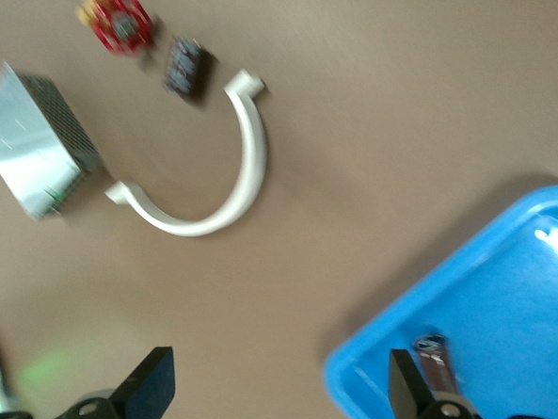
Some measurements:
fingertips to the capacitor seen at [437, 362] along approach axis: 0.120 metres
left or right the capacitor seen at [437, 362]: right
the grey metal box seen at [41, 145] fingertip range: 0.366 metres
